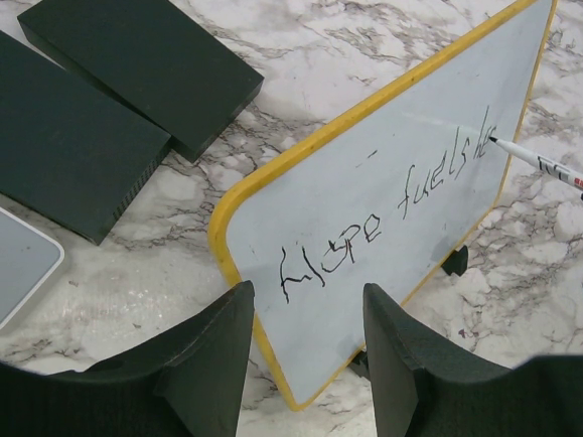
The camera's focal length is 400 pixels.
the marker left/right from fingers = 17cm right
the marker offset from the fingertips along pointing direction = 15cm
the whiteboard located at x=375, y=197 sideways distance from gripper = 3cm right
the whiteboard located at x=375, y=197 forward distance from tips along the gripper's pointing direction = 8cm
